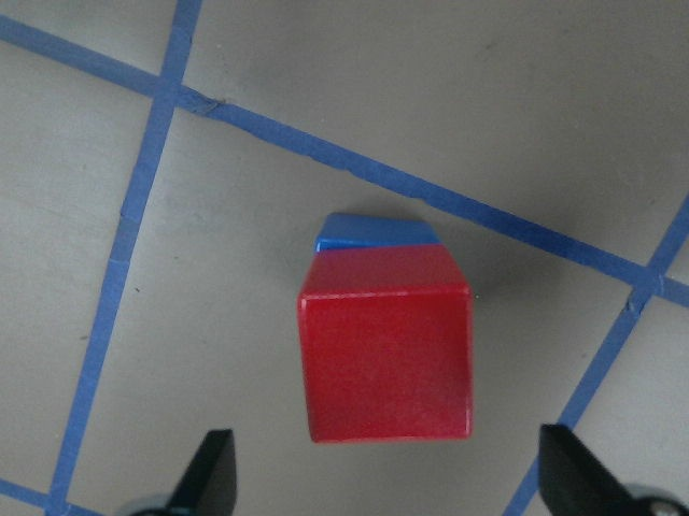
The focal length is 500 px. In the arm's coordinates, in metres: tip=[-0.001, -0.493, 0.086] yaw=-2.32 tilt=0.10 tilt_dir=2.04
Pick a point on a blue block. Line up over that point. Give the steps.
Blue block: pixel (346, 231)
Going straight down, the gripper lands at: (376, 337)
Gap right in the picture ≈ -0.013 m
Gap up in the picture ≈ 0.059 m
Picture right, in the arm's axes = (cos(yaw), sin(yaw)) = (cos(-2.32), sin(-2.32)) = (-0.681, -0.732)
Picture up, in the arm's axes = (-sin(yaw), cos(yaw)) = (0.732, -0.681)
Move = gap right × picture right + gap up × picture up = -0.013 × (-0.681, -0.732) + 0.059 × (0.732, -0.681) = (0.052, -0.031) m
Target = tip + move = (-0.001, -0.493) + (0.052, -0.031) = (0.051, -0.524) m
Distance to move = √(0.052² + (-0.031)²) = 0.061 m
Already lined up (within 0.02 m)? 0.061 ≥ 0.02, so no
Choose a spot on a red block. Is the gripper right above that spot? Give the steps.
Red block: pixel (383, 312)
Going straight down, the gripper lands at: (376, 337)
Gap right in the picture ≈ 0.000 m
Gap up in the picture ≈ 0.045 m
Picture right, in the arm's axes = (cos(yaw), sin(yaw)) = (cos(-2.32), sin(-2.32)) = (-0.681, -0.732)
Picture up, in the arm's axes = (-sin(yaw), cos(yaw)) = (0.732, -0.681)
Move = gap right × picture right + gap up × picture up = 0.000 × (-0.681, -0.732) + 0.045 × (0.732, -0.681) = (0.033, -0.031) m
Target = tip + move = (-0.001, -0.493) + (0.033, -0.031) = (0.032, -0.524) m
Distance to move = √(0.033² + (-0.031)²) = 0.045 m
Lined up (within 0.02 m)? 0.045 ≥ 0.02, so no
